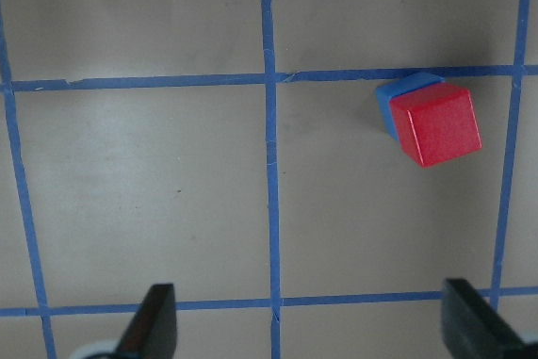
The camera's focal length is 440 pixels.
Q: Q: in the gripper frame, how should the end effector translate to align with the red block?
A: Along its own axes, the gripper should go toward the red block by 109 mm right and 48 mm up.
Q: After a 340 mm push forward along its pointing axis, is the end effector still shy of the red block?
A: No.
